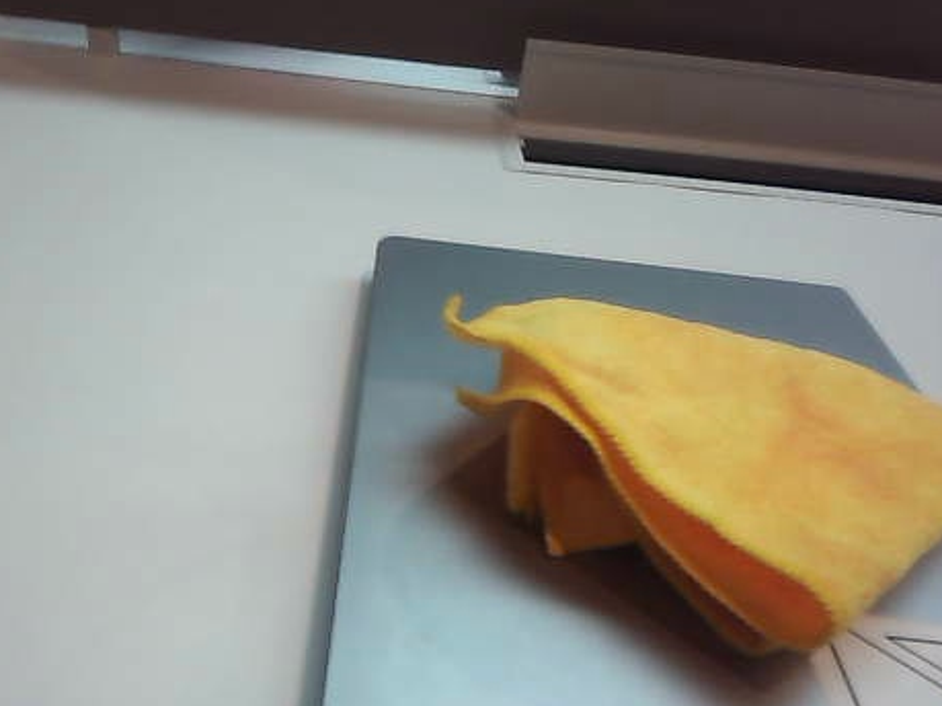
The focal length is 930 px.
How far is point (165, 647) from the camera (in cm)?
26.9
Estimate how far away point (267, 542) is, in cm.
30.8
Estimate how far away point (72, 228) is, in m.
0.493
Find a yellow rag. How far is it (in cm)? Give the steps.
Location: (778, 475)
Endpoints: (451, 329), (912, 562)
Span in the image = √((912 - 451)² + (562 - 329)²) = 517 px
Real span ≈ 14.7 cm
Distance = focal length × real span / span in the image = 930 × 14.7 / 517 = 26.4 cm
